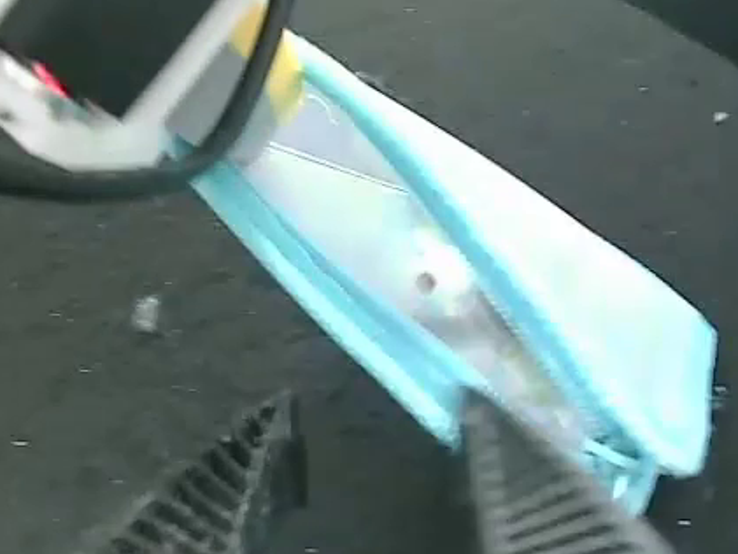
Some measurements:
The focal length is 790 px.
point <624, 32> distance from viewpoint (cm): 42.5
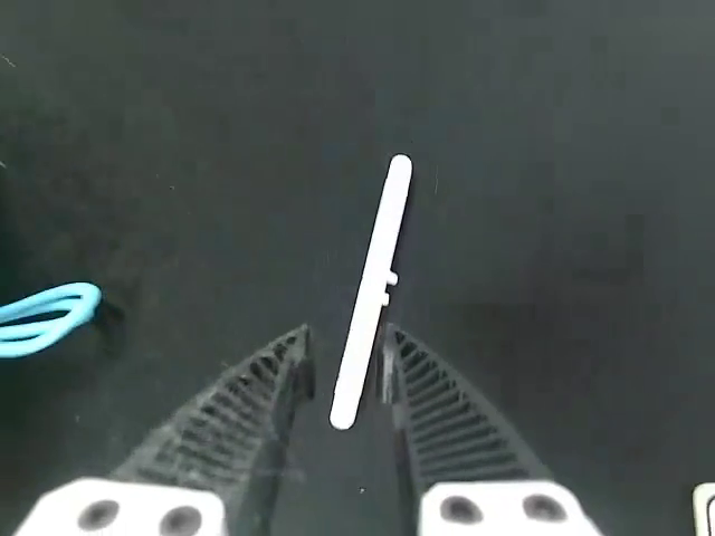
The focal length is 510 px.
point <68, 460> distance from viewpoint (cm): 22.2
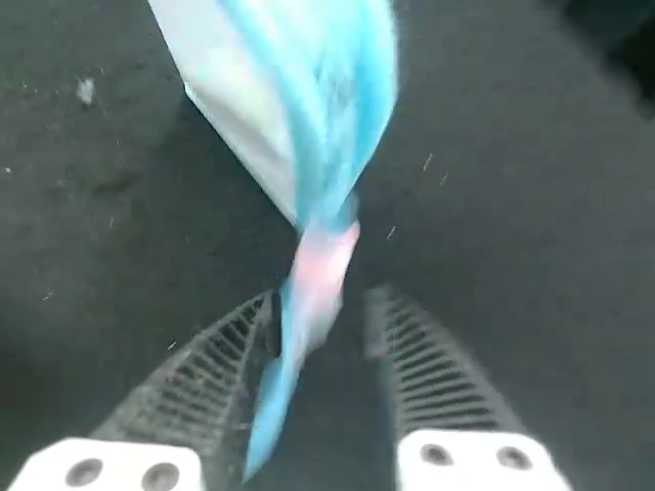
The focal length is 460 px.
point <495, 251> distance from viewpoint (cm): 28.9
